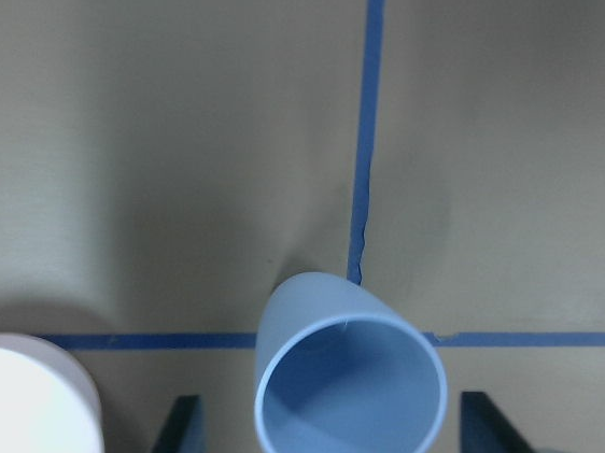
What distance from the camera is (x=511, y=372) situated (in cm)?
33.1

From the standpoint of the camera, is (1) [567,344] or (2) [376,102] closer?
(2) [376,102]

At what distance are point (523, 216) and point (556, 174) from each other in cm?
3.2

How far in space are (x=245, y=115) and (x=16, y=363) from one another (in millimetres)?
188

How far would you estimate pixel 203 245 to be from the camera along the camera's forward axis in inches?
11.14

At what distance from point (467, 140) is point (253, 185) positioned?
0.128 metres

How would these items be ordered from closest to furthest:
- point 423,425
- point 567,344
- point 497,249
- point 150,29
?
point 423,425
point 150,29
point 497,249
point 567,344

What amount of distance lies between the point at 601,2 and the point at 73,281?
34.0 centimetres

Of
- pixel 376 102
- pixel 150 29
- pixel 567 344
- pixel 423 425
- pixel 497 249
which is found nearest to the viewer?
pixel 423 425

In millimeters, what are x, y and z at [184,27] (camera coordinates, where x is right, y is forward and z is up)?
(-61, 260, 104)

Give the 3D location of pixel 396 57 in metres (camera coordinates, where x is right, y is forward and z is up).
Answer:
(0.052, 0.280, 0.094)

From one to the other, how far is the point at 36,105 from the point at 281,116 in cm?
12.8

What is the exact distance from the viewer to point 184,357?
29.3cm

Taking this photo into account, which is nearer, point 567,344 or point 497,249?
point 497,249

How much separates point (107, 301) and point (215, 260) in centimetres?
6.5

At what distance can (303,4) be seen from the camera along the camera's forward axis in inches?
10.50

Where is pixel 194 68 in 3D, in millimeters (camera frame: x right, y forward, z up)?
(-57, 264, 84)

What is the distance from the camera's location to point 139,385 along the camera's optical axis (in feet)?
0.953

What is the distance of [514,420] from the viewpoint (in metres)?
0.339

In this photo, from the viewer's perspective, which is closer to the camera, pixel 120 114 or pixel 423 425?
pixel 423 425

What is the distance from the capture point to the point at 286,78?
273 millimetres

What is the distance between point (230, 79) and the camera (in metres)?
0.268

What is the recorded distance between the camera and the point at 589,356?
33.9 cm
